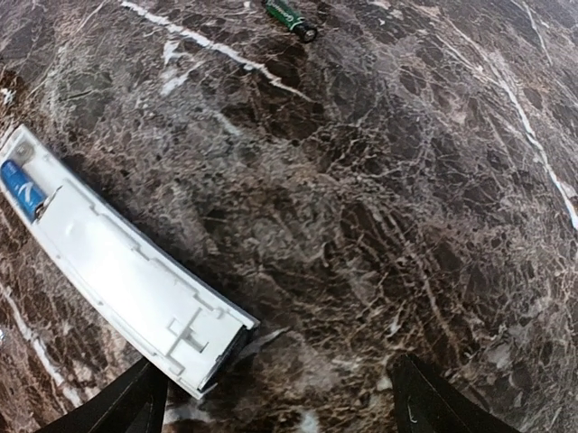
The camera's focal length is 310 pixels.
how far in front of the tool tip is the blue battery at <23, 188>, along the approach Answer: 33 millimeters
Compared with the jaws, is the blue battery at <23, 188> on the left or the right? Answer: left
how much sideways and how much vertical for the gripper to target the green battery at <287, 13> Answer: 3 millimeters right, 124 millimeters up
Distance of the thin white strip at <159, 20> from the gripper fingertips? Answer: 204 millimeters
How far back from the lens is the green battery at <287, 13>? Answer: 140 millimeters
